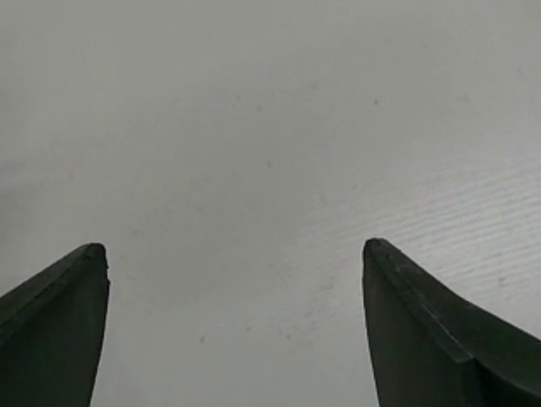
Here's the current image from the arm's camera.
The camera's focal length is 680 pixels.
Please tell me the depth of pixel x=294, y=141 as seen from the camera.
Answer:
48.4 cm
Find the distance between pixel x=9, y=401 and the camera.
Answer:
9.1 cm
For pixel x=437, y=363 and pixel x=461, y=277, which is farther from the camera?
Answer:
pixel x=461, y=277
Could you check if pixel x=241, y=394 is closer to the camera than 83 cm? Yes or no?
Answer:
yes
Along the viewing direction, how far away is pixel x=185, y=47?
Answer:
52.8 cm
